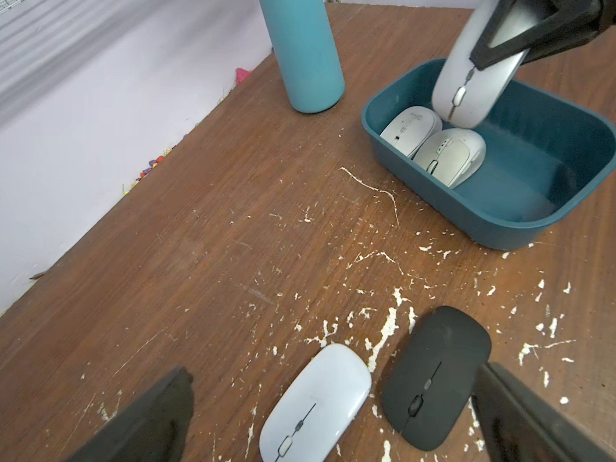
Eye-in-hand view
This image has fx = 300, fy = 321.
Tell me the sideways offset of the black mouse near (427, 391) relative to the end effector. Use a full sentence.
Answer:
The horizontal offset in the image from the tool tip to the black mouse near (427, 391) is 8.2 cm right.
Would the hand remain short of the black mouse near (427, 391) following a 5 cm forward move along its axis?
Answer:
yep
Q: how far are the fingertips from the white mouse near (316, 409)? Use a full sentence.
Answer:
The white mouse near (316, 409) lies roughly 18.7 cm from the fingertips.
How much higher or lower than the tool line is the black mouse near (427, 391), as seen by the wrist camera? Use a full sentence.
Answer:
To line the gripper up with the black mouse near (427, 391) in its own frame, it must move 14.1 cm down.
